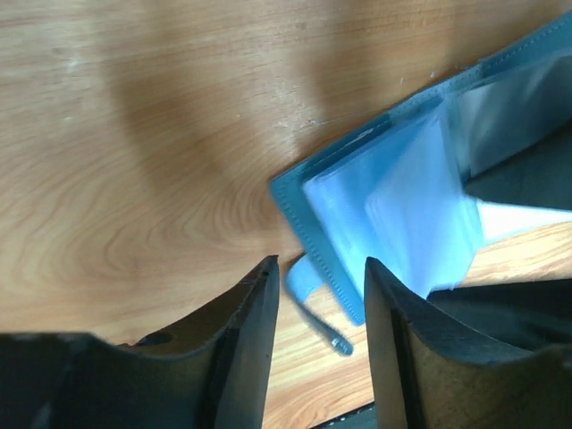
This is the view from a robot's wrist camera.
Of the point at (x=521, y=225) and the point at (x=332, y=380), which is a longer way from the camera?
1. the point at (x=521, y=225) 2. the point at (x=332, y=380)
2
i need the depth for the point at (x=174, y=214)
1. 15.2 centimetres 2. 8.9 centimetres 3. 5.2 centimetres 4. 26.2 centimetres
1
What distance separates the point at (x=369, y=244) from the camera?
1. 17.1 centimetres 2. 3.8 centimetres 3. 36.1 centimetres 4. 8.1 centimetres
1
